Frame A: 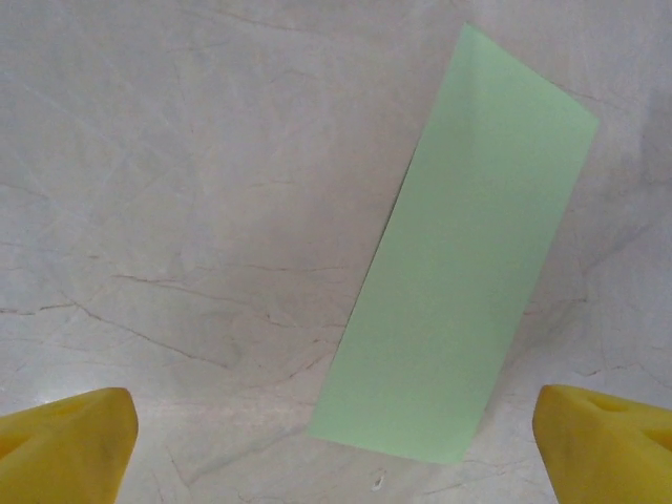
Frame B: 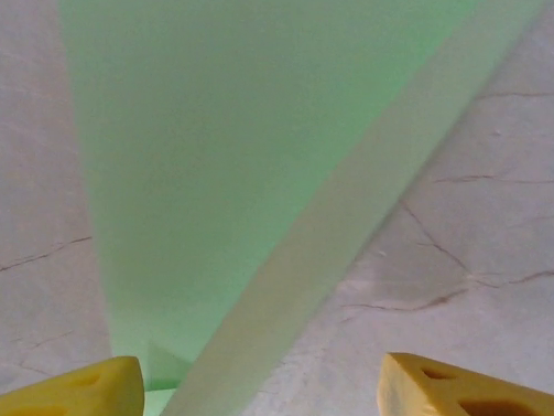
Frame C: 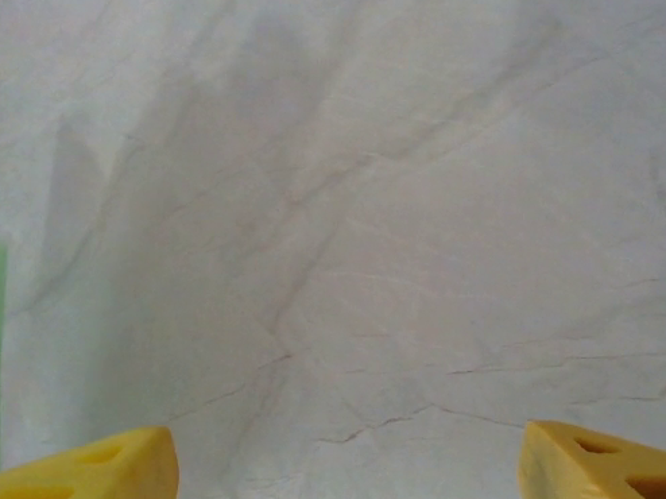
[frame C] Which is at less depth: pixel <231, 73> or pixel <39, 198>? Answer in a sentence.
The nearer one is pixel <231, 73>.
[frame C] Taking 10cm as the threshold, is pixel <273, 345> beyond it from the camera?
yep
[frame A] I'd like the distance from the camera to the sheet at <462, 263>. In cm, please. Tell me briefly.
Approximately 20.4cm.
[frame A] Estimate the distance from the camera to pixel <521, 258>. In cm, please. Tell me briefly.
Roughly 21.9cm from the viewpoint.
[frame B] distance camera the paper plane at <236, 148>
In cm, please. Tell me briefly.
Around 9.8cm.
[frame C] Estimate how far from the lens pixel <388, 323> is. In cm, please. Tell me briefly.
25.1cm or so.
